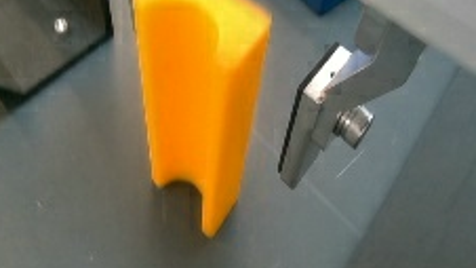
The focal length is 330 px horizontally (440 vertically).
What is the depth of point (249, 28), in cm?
11.9
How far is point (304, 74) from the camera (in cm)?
25.2
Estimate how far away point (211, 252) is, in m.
0.19
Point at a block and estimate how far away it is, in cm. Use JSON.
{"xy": [201, 43], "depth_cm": 13.4}
